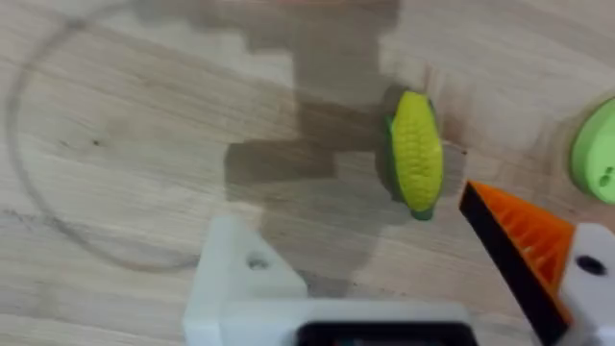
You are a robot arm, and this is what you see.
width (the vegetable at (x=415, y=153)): 1.3 in
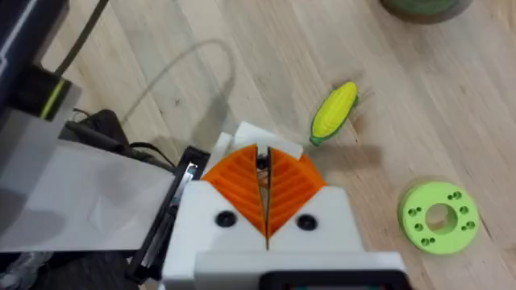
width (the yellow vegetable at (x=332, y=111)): 1.5 in
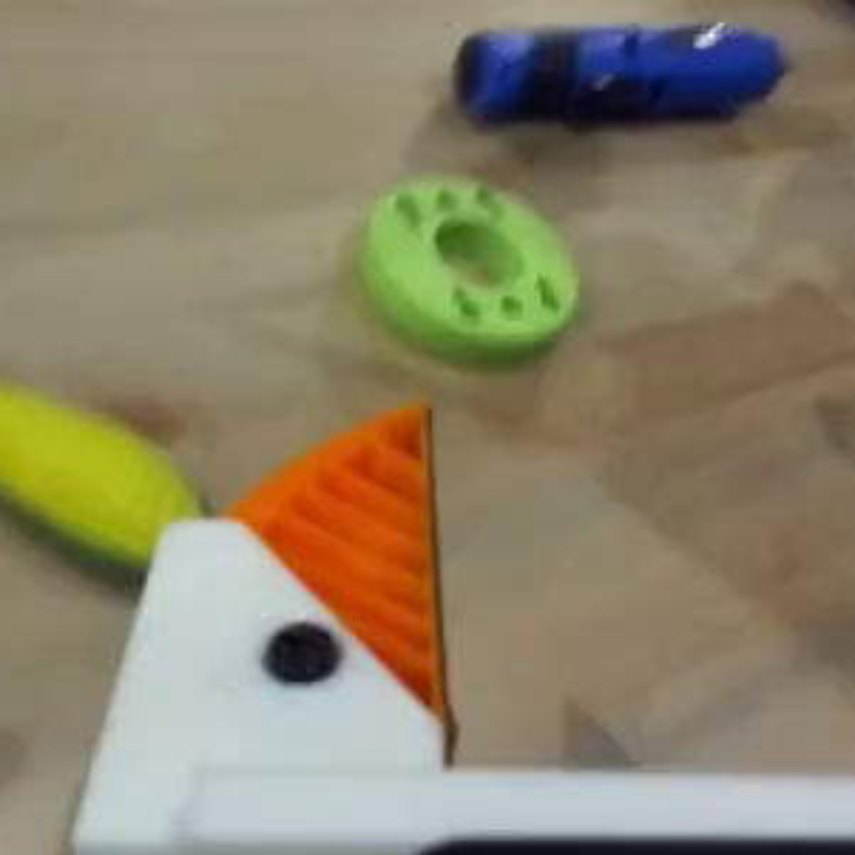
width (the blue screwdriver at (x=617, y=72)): 1.9 in
